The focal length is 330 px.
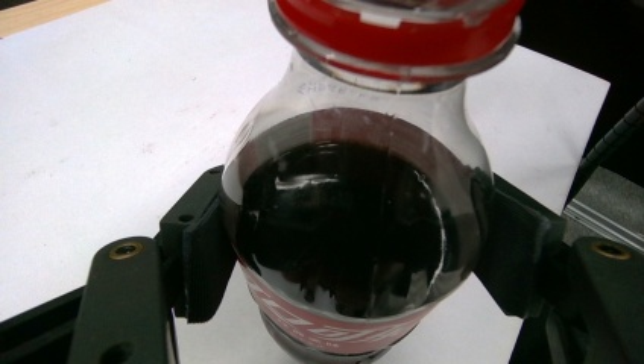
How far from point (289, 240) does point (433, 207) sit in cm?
3.2

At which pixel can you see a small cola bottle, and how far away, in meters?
(342, 228), 0.069 meters

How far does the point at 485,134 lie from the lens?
0.980 feet

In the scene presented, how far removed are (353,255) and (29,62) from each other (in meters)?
0.371

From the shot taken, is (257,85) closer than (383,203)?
No

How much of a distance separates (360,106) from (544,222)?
2.00 inches

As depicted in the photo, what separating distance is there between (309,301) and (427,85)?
0.052m

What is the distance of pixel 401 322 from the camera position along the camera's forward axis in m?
0.079

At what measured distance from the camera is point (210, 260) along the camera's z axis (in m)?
0.079

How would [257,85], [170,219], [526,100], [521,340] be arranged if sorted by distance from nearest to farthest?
[170,219], [521,340], [257,85], [526,100]

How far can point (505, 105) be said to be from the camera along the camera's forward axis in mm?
329

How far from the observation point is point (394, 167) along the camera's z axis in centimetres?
6.7

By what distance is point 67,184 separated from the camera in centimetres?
22.4

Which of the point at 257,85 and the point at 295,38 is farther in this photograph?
the point at 257,85

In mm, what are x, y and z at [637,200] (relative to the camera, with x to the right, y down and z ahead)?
(1040, 64, 1073)

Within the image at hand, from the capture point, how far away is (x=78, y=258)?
19.4 centimetres

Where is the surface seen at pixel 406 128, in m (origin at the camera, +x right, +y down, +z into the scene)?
(0.017, -0.010, 0.065)

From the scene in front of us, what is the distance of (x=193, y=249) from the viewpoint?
0.073 metres
